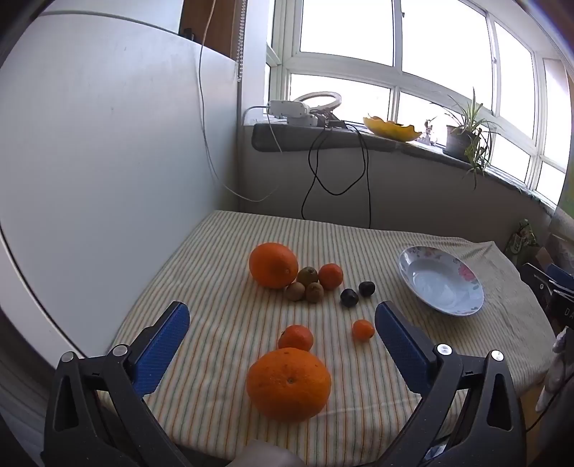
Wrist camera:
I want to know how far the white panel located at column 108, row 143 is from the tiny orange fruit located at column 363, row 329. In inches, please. roughly 14.4 in
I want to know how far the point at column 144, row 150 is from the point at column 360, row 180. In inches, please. roughly 21.8 in
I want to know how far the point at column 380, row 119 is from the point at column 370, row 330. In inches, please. roughly 24.9 in
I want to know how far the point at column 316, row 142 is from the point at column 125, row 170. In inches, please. roughly 19.0 in
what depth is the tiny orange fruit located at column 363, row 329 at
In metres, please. The tiny orange fruit located at column 363, row 329 sits about 0.228 m away.
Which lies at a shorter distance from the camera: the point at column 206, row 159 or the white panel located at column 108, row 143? The white panel located at column 108, row 143 is closer.
